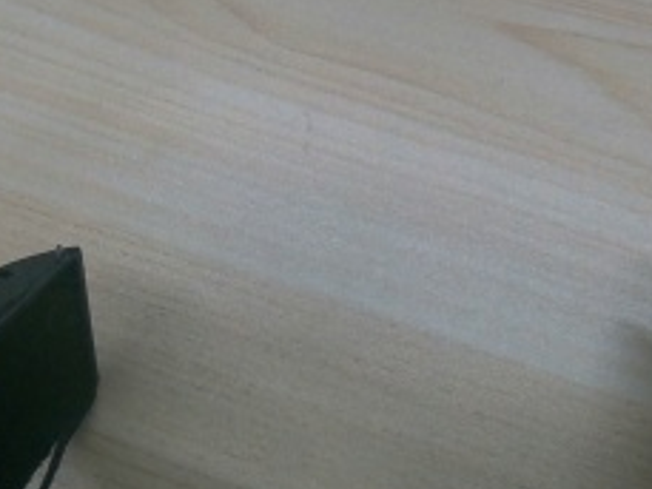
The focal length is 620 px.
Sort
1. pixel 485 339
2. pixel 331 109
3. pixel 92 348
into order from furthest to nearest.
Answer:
pixel 331 109 → pixel 485 339 → pixel 92 348

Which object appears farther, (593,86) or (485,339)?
(593,86)

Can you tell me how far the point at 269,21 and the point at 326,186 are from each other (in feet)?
0.142

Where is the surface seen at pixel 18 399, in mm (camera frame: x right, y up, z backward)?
(-32, -16, -65)

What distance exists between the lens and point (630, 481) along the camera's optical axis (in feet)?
0.302

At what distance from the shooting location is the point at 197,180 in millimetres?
115

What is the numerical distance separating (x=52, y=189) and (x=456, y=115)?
7.8 centimetres

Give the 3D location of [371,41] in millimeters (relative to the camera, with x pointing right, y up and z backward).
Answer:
(10, 43, -129)

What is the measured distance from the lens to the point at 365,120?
4.75 inches

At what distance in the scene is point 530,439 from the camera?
0.095 m

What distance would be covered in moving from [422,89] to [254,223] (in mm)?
44

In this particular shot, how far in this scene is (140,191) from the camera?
11.4 centimetres

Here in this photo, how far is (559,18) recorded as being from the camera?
0.132 metres

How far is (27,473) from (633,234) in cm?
10.0

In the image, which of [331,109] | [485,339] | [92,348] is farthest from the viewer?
[331,109]

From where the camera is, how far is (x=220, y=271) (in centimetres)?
10.7

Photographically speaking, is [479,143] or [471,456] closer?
[471,456]

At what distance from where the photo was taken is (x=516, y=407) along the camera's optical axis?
0.097 m

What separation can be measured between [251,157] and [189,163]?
1.2 centimetres

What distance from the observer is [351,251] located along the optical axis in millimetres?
109

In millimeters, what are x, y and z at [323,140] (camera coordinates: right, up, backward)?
(0, 20, -119)

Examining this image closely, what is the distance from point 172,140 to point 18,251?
3.4 cm

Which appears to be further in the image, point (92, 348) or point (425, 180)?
point (425, 180)
